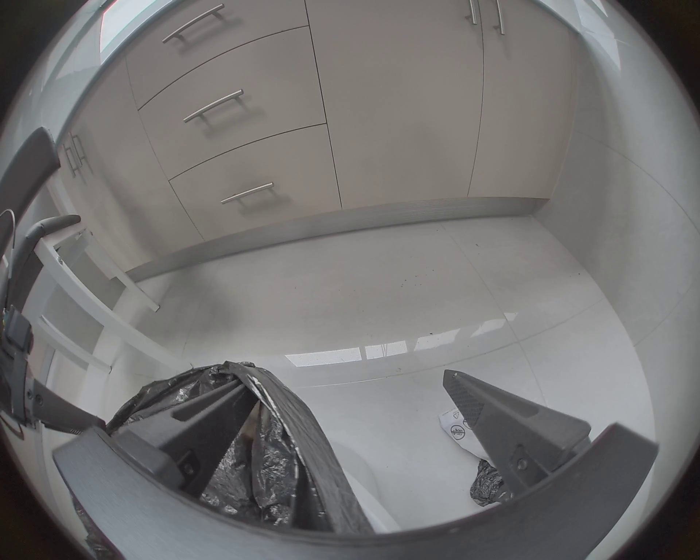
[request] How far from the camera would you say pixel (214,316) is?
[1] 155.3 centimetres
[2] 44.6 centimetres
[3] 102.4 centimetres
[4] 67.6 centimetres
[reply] 2
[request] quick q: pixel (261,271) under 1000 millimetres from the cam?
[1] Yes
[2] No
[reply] 1
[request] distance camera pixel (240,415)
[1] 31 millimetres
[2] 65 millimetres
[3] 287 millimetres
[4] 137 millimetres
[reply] 2
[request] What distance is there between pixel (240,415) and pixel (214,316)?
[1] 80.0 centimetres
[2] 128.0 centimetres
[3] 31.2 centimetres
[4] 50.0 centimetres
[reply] 4
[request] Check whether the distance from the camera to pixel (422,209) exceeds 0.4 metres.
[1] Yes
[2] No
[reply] 1
